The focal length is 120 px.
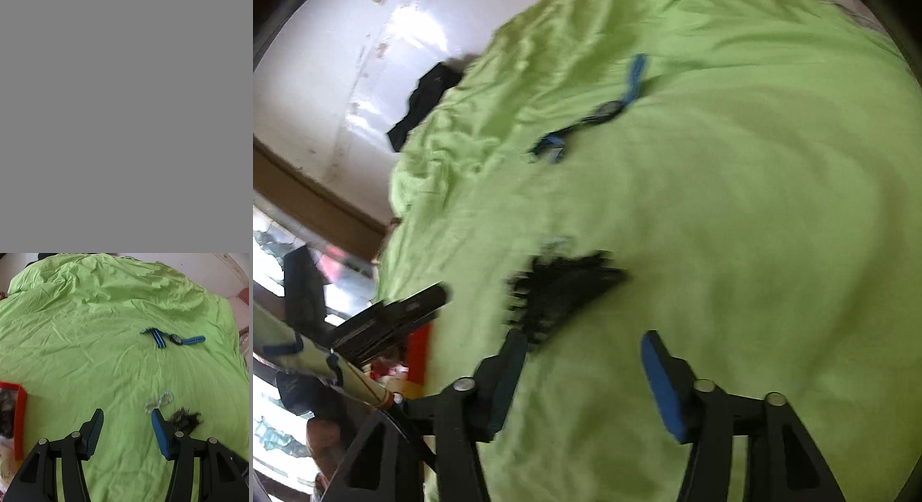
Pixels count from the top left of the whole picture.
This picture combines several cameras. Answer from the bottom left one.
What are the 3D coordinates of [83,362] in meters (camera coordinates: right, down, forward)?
(-0.075, -0.028, 0.203)

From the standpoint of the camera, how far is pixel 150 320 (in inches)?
12.51

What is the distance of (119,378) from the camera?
0.205 m

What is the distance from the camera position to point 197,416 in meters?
0.206

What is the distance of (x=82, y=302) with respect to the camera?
0.983 ft

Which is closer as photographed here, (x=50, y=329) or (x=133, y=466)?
(x=133, y=466)

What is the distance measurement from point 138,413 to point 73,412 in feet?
0.327

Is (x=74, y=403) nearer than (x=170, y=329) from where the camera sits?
Yes

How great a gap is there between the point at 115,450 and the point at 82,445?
96mm

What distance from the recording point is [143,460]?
0.144m

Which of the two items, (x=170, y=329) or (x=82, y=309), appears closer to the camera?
(x=82, y=309)

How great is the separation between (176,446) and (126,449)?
105mm

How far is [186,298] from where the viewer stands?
1.016ft

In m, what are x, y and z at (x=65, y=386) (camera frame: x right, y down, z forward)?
(-0.096, 0.013, 0.174)

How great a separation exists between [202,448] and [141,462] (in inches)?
4.65

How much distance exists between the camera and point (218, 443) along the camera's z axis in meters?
0.053

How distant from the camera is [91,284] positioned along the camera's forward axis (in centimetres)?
27.5
